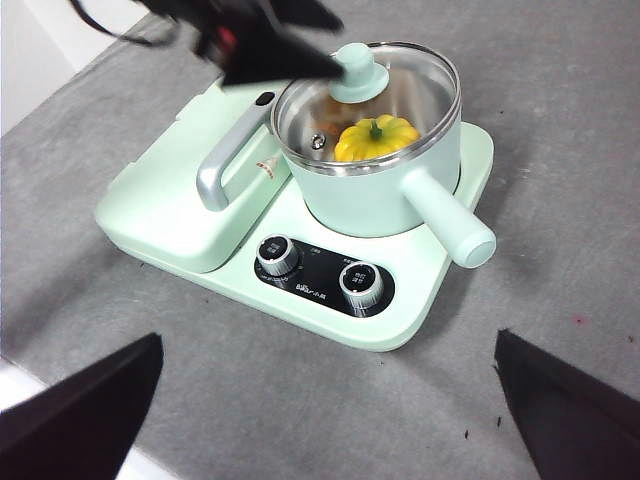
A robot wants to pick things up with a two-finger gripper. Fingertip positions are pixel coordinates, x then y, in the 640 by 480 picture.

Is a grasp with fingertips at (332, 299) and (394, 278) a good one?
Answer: Yes

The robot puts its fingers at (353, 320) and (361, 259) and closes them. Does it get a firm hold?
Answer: Yes

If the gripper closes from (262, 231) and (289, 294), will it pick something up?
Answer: Yes

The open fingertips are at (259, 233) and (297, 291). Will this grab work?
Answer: Yes

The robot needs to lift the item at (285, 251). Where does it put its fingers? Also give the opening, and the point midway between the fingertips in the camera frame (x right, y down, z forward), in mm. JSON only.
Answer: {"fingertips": [[250, 244], [312, 274]], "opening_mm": 74, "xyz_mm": [-43, 18, 404]}

